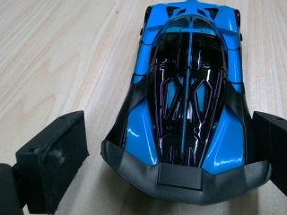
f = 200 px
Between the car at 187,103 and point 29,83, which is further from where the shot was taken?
point 29,83
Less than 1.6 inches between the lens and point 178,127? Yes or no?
no
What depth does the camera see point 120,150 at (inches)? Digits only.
2.9
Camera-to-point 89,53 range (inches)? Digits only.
6.3
